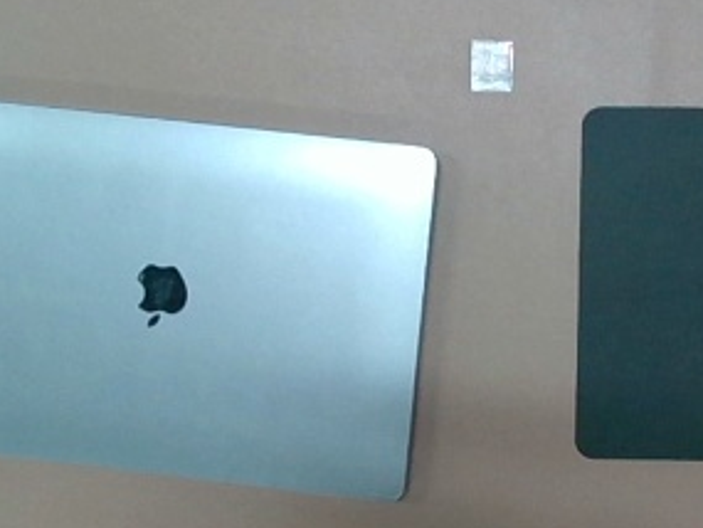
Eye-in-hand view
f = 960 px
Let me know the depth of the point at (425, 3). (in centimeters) Roughly 55.6 centimeters.
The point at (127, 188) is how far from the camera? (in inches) I'd estimate 23.0 inches.
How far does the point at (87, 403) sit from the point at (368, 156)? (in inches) Approximately 8.8 inches.
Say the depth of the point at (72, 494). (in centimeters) I'd estimate 61.6 centimeters.
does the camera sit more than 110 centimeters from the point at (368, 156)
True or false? False
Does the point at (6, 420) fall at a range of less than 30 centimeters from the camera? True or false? False
